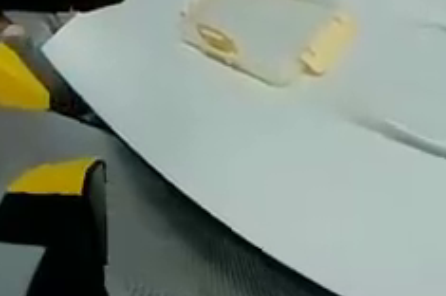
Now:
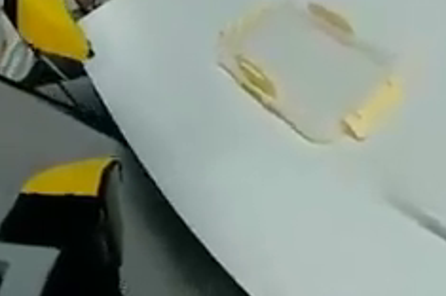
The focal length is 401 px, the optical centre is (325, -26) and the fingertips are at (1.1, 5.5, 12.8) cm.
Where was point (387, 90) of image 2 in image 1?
[339, 28]
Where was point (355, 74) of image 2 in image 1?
[308, 21]
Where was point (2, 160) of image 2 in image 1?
out of view
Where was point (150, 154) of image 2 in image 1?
[129, 131]
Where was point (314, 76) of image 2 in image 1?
[269, 30]
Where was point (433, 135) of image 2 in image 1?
[388, 58]
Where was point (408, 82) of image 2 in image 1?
[359, 18]
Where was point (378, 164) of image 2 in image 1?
[338, 92]
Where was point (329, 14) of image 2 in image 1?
out of view
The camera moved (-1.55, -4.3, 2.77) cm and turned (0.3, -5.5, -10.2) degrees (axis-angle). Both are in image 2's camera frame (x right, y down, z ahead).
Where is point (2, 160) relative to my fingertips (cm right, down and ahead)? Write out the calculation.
Match in image 1: out of view, so can't triangulate
Estimated depth ≈ 18.1 cm
Right of the camera ≈ -21.5 cm
Down from the camera ≈ 12.4 cm
From the fingertips = (right, down, depth) - fingertips = (-21.5, 12.4, 18.1) - (1.1, 5.5, 12.8) = (-22.6, 6.9, 5.3) cm
Between the fingers? no
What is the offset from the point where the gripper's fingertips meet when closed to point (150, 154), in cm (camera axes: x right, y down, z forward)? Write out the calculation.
Match in image 1: (129, 131)
Lens distortion: too large to triangulate
Estimated depth ≈ 30.1 cm
Right of the camera ≈ -15.2 cm
Down from the camera ≈ 15.7 cm
From the fingertips = (right, down, depth) - fingertips = (-15.2, 15.7, 30.1) - (1.1, 5.5, 12.8) = (-16.3, 10.2, 17.3) cm
Between the fingers? no
